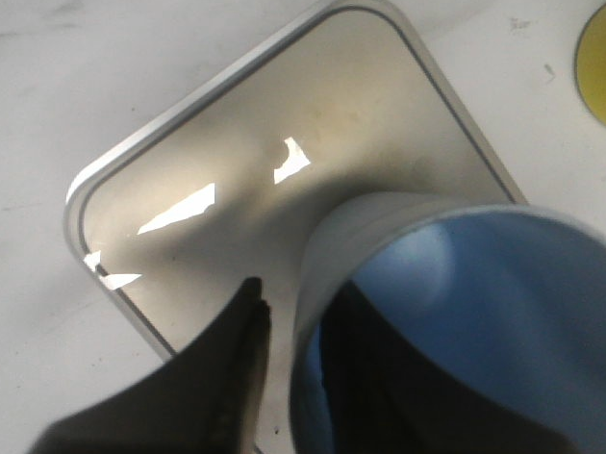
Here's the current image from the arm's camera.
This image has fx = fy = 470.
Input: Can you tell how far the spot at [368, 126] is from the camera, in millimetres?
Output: Roughly 164 mm.
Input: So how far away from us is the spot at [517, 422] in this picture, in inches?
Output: Roughly 2.6 in.
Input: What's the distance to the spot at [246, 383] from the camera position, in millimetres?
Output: Roughly 91 mm.
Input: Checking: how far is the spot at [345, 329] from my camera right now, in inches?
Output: Roughly 4.0 in.
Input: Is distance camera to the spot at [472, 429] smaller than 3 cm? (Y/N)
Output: N.
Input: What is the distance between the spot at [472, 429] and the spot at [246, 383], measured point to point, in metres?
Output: Roughly 0.043 m.
